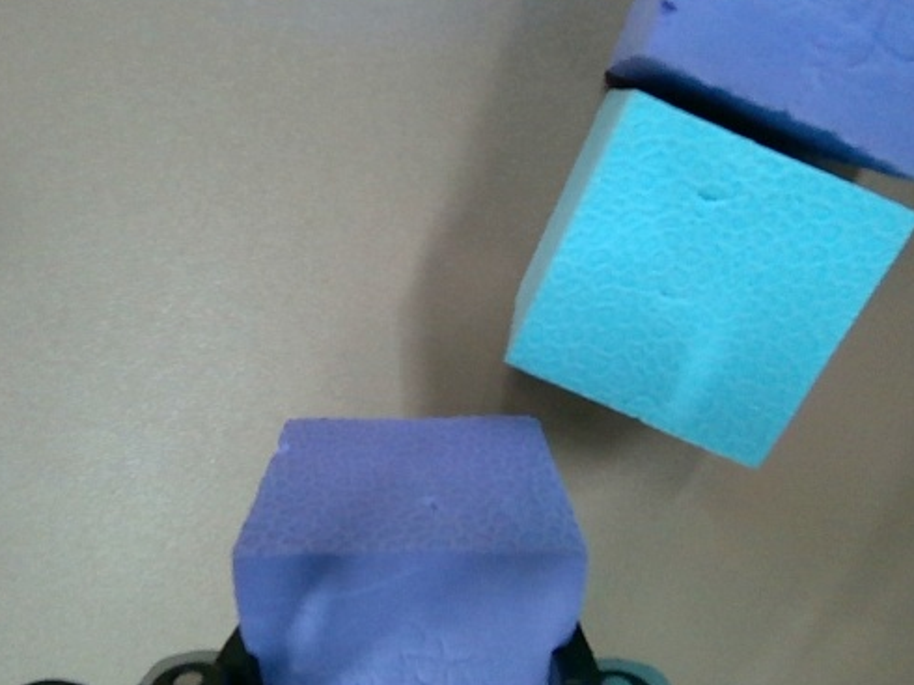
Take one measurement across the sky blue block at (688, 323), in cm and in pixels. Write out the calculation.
Real span ≈ 5.8 cm
Edges: (646, 421), (764, 149)
Span in pixels = √((764 - 646)² + (421 - 149)²) = 296 px
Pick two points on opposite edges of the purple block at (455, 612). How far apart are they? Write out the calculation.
Real span ≈ 5.9 cm
Edges: (239, 612), (579, 612)
Span in pixels = 579 - 239 = 340 px
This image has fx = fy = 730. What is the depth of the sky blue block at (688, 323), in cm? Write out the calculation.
Distance = focal length · real span / span in pixels = 730 · 5.8 / 296 = 14.3 cm
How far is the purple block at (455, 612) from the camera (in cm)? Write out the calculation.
Distance = focal length · real span / span in pixels = 730 · 5.9 / 340 = 12.7 cm
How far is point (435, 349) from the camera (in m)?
0.211
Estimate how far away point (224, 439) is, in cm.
22.5
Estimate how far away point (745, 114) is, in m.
0.139
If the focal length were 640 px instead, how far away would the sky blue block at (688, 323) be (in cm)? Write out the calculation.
Distance = focal length · real span / span in pixels = 640 · 5.8 / 296 = 12.5 cm
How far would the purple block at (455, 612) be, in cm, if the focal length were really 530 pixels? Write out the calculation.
Distance = focal length · real span / span in pixels = 530 · 5.9 / 340 = 9.2 cm
